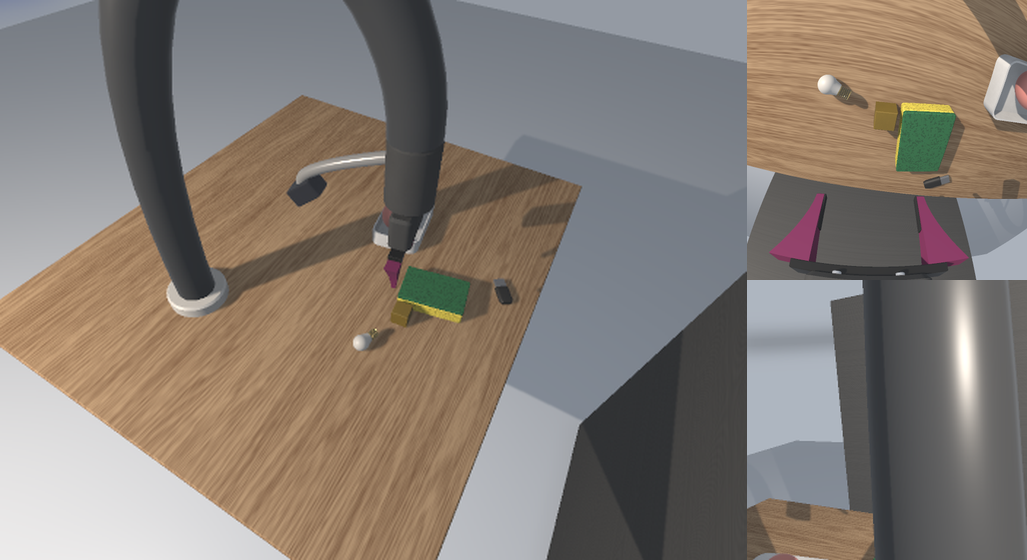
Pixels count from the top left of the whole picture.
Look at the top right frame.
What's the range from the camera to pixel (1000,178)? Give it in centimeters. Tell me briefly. Somewhere near 35.8 cm.
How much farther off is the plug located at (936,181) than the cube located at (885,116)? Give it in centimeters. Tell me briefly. by 11.2 cm
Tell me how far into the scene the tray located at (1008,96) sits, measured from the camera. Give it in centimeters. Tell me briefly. About 22.9 cm from the camera.
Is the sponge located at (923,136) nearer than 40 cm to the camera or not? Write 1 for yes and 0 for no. 1
